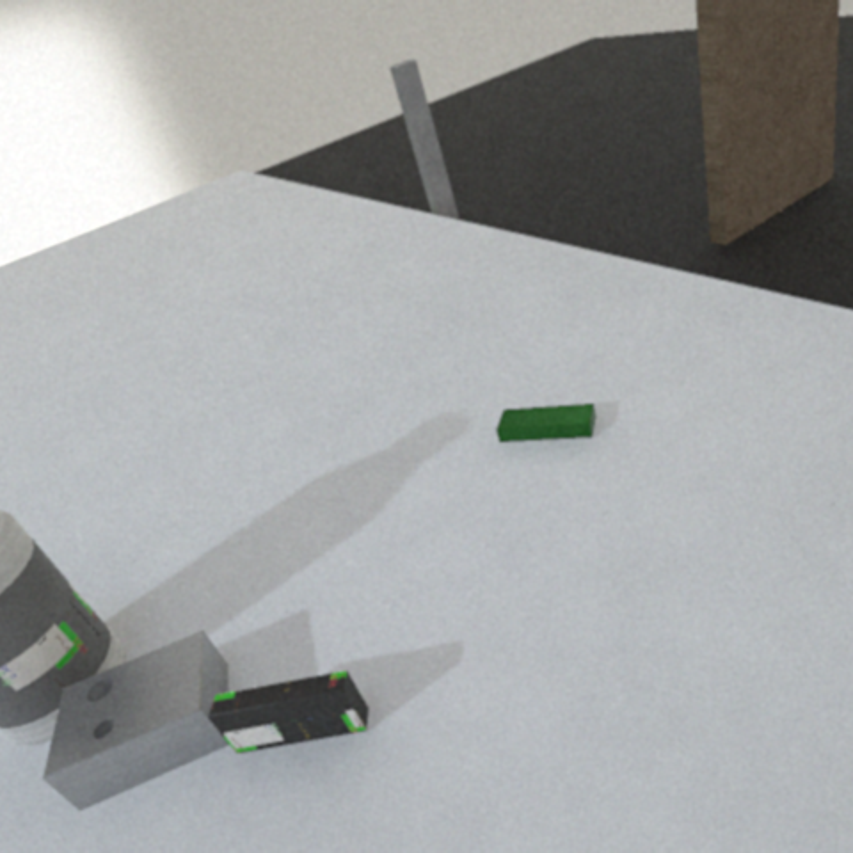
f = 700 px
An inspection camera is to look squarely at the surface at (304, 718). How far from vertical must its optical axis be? 90°
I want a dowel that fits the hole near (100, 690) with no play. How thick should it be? 1.1 centimetres
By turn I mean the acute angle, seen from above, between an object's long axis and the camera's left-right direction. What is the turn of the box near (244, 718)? 2°
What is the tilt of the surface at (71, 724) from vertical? 90°
